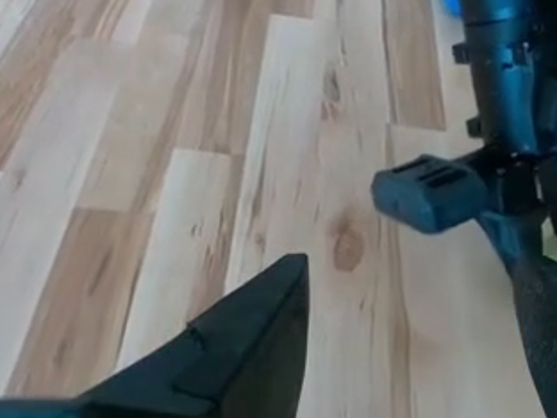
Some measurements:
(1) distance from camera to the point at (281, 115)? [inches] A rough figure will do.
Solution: 15 in
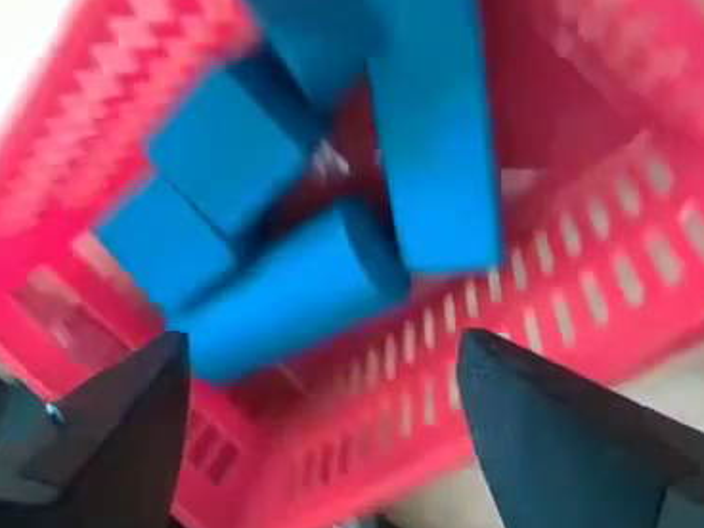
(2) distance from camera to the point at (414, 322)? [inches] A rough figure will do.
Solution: 7 in
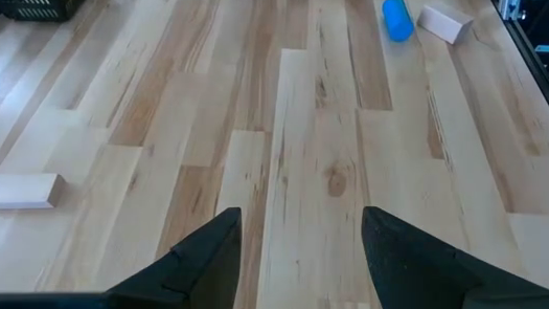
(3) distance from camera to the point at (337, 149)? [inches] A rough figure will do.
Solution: 14 in
